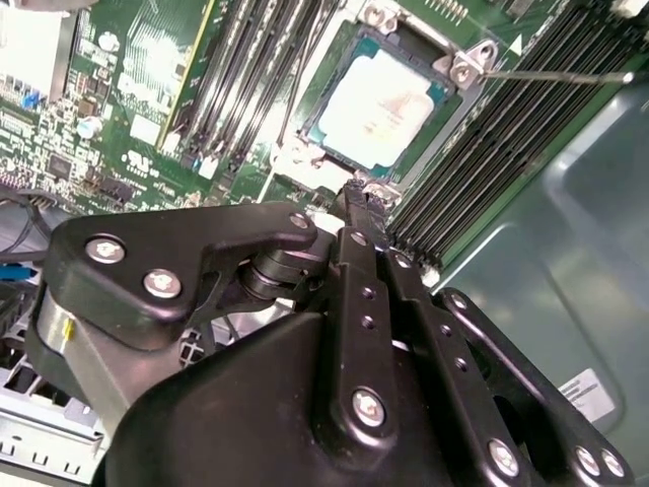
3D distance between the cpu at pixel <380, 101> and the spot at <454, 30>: 4 cm
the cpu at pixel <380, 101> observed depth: 18 cm
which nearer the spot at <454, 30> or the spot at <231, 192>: the spot at <454, 30>
